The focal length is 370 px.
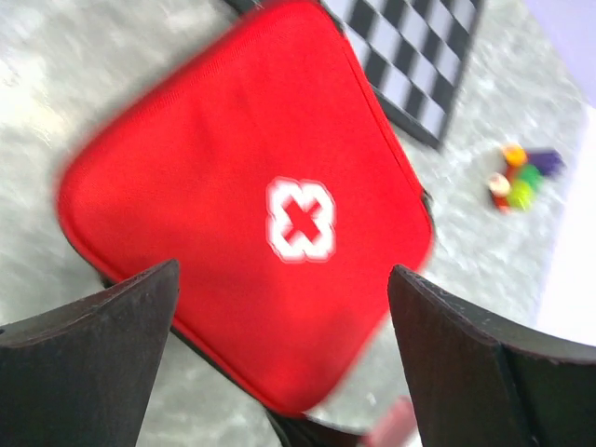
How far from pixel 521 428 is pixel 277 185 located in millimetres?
201

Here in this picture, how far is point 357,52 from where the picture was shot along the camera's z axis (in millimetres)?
361

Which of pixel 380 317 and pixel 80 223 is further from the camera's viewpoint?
pixel 380 317

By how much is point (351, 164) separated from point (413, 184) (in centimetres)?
7.5

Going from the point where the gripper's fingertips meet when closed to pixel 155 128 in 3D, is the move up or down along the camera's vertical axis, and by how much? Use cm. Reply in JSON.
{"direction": "up", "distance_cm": 7.4}

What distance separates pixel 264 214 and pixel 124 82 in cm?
14.8

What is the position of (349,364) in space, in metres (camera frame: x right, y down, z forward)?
(0.044, 0.116, 0.304)

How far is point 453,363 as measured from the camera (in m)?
0.087

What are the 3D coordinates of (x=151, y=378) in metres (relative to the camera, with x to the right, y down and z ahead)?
(-0.050, 0.052, 0.124)

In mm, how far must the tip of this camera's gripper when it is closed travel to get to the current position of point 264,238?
99

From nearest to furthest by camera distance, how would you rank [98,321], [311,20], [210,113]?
1. [98,321]
2. [210,113]
3. [311,20]

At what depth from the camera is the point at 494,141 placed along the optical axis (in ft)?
1.846

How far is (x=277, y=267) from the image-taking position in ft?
0.834

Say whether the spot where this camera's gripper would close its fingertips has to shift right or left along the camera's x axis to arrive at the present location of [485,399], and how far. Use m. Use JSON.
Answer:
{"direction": "right", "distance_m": 0.044}

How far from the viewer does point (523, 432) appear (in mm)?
64

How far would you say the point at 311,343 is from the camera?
0.277m

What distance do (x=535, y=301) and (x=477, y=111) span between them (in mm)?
426

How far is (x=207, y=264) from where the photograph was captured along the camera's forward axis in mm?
230

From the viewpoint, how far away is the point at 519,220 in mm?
637

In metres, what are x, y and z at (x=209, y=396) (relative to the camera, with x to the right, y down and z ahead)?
(-0.081, 0.160, 0.340)

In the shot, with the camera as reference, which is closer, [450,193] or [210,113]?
[210,113]

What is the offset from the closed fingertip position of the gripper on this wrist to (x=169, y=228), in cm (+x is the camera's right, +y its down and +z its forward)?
(-7.0, -1.6, 6.8)

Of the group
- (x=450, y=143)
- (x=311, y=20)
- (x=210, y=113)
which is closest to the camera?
(x=210, y=113)

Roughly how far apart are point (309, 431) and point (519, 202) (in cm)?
46.2

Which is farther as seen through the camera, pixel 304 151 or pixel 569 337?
pixel 569 337

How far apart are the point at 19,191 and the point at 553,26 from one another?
30.32 inches

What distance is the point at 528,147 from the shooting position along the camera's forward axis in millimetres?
625
